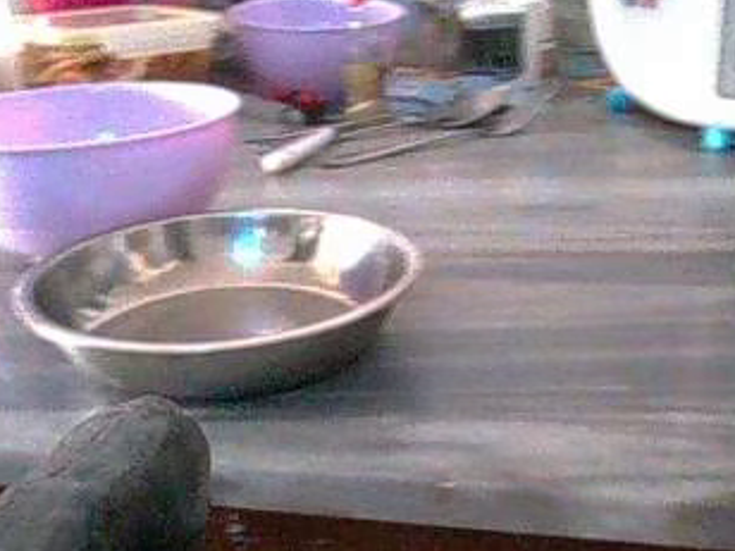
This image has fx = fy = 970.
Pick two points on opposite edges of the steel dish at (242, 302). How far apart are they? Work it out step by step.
Real span ≈ 12.9 cm
Endpoints: (31, 333), (416, 278)
Apparent span = sqrt((416 - 31)^2 + (333 - 278)^2) = 389 px
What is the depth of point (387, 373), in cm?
33.8
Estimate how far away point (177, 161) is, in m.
0.400
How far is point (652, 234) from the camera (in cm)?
46.3
